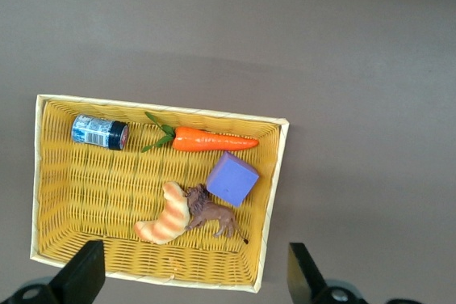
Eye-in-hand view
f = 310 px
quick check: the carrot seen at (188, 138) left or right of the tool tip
left
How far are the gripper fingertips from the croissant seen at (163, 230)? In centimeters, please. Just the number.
39.0
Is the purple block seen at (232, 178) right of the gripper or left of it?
right
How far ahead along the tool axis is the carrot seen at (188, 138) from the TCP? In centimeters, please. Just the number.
34.9
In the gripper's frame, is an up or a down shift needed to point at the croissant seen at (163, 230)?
down
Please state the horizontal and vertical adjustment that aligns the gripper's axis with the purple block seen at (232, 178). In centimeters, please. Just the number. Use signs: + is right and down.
[3.4, 4.5]
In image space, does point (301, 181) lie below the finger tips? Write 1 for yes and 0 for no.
0
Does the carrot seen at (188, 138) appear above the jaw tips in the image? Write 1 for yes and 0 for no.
1
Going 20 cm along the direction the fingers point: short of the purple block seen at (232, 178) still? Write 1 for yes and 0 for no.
1
